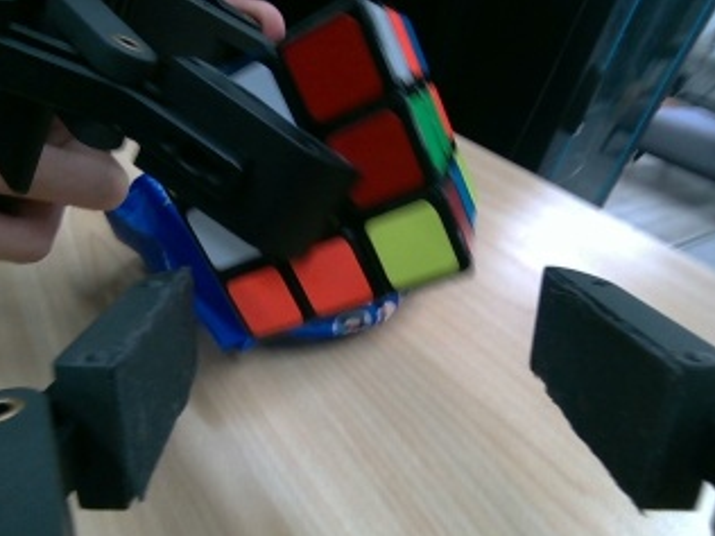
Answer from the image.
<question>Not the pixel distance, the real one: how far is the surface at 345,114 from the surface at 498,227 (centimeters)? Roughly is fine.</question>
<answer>33 centimeters</answer>
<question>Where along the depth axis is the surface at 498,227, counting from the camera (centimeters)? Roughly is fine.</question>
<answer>43 centimeters</answer>
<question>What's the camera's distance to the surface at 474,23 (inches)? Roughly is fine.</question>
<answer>54 inches</answer>
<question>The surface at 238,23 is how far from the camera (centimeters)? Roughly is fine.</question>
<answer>15 centimeters</answer>
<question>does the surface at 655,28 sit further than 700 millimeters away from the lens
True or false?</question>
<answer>True</answer>
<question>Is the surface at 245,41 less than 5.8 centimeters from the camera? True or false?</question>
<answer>False</answer>
